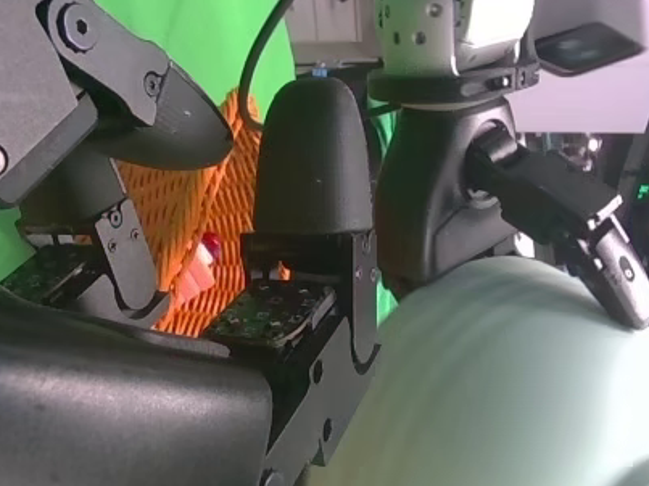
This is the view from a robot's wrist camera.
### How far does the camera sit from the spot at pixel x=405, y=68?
around 272 mm

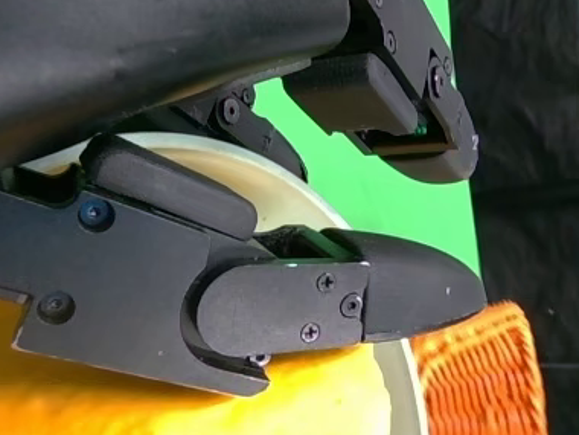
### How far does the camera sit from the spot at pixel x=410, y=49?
around 123 mm

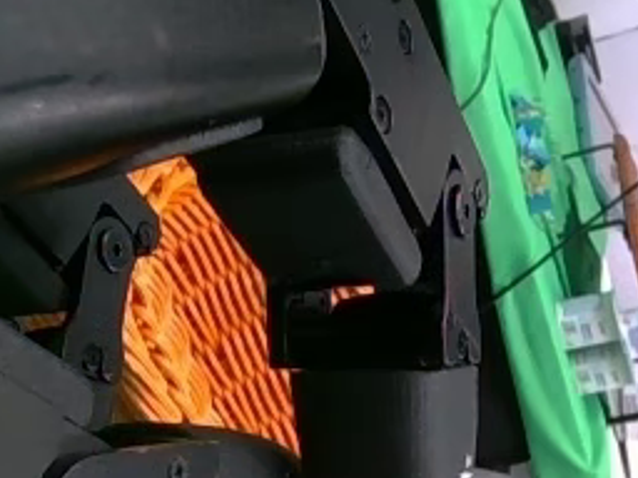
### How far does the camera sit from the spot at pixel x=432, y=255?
around 132 mm

